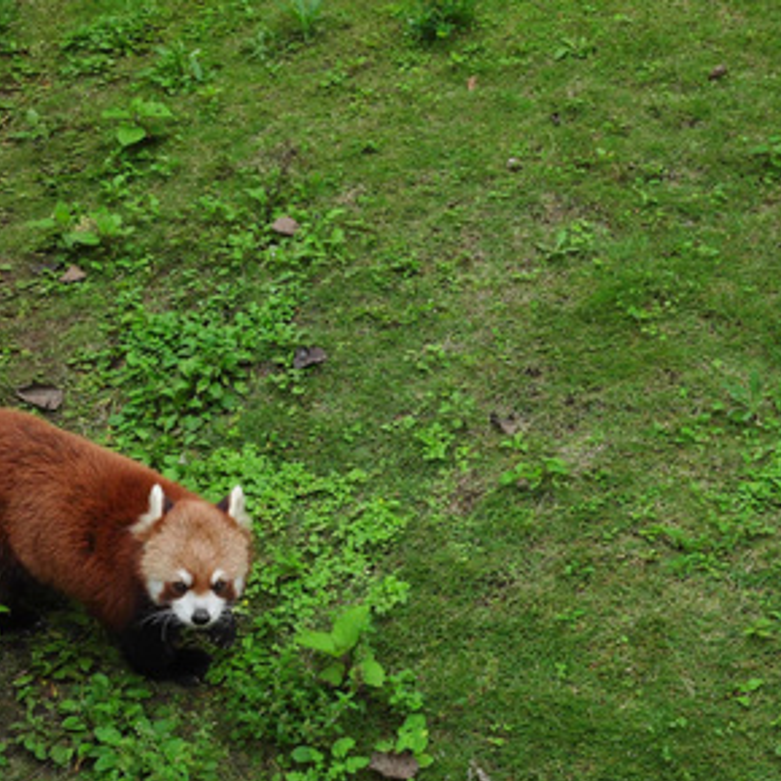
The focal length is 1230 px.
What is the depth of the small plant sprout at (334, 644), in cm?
386.1
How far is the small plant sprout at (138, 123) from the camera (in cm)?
631.2
